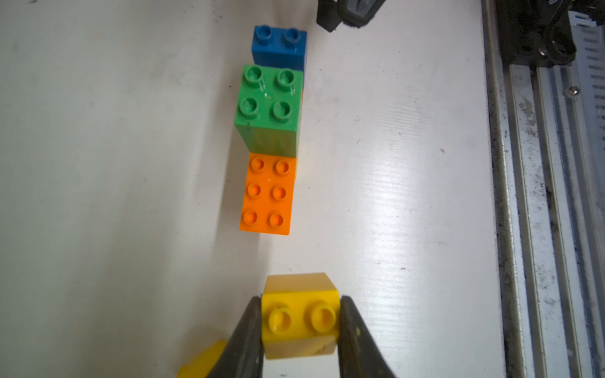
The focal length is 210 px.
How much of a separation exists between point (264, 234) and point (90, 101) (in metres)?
0.205

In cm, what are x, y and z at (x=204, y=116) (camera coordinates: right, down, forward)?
(-9.4, -6.5, 20.3)

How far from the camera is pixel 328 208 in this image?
0.192 m

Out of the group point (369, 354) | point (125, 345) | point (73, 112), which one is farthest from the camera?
point (73, 112)

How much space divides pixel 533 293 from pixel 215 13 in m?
0.396

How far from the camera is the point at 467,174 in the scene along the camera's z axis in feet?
0.668

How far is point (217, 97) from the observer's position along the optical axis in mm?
207

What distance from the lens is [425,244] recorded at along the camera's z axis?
7.51 inches

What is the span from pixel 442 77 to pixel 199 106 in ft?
0.823

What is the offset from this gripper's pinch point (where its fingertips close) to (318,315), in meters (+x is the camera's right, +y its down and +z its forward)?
(0.006, -0.003, -0.011)

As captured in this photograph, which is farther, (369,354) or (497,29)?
(497,29)

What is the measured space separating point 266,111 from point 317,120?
115 millimetres

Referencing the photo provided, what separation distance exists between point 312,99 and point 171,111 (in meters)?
0.136

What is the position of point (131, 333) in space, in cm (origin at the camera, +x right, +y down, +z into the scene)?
(-13.7, 10.9, 16.9)

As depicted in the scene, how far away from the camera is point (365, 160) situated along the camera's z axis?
202mm

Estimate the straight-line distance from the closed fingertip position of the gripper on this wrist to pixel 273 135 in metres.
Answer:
0.077

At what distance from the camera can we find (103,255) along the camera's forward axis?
178mm

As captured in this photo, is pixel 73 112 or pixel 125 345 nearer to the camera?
pixel 125 345

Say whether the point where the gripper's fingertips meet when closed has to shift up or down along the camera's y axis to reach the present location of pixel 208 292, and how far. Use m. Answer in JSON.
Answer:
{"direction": "down", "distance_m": 0.031}

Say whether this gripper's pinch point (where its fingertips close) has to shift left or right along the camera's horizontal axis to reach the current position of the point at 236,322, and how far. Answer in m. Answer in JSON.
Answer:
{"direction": "left", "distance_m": 0.054}

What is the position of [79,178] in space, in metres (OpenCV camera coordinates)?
(-0.199, -0.008, 0.188)

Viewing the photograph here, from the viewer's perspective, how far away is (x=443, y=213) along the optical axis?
19.6 cm

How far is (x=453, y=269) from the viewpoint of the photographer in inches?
7.40

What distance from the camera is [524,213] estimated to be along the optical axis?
19.8cm

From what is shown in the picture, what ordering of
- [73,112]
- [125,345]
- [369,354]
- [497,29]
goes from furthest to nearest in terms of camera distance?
[497,29]
[73,112]
[125,345]
[369,354]

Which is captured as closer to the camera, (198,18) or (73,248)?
(73,248)

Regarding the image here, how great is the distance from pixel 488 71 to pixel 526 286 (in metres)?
0.206
